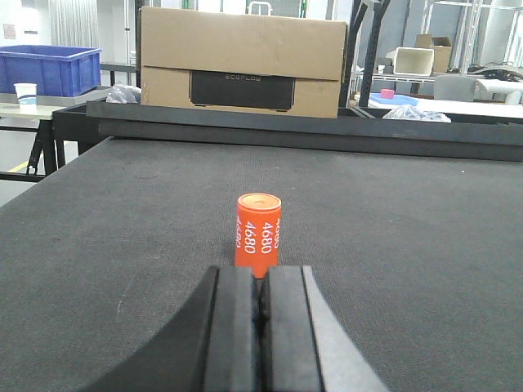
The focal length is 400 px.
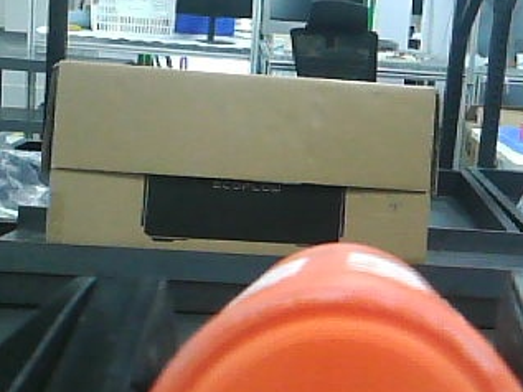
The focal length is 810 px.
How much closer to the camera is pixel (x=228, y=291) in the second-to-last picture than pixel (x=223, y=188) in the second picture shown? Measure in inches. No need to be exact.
35 inches.
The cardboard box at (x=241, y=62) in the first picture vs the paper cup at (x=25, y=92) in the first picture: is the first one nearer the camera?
Yes.
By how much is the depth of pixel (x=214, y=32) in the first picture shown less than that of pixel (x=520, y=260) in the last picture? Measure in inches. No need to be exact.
11 inches.
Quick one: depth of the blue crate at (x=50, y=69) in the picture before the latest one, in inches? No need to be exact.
Around 56 inches.
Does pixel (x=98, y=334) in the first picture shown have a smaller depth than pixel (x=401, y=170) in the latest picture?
Yes.
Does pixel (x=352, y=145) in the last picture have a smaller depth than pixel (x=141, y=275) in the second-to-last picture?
No.
